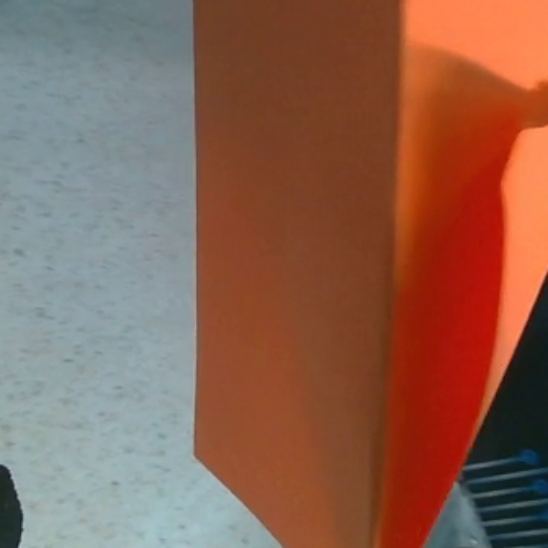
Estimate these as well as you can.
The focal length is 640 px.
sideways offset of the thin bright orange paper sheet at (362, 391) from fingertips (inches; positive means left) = -0.3
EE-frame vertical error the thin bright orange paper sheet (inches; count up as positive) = +0.4
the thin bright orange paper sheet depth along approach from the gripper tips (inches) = 0.5
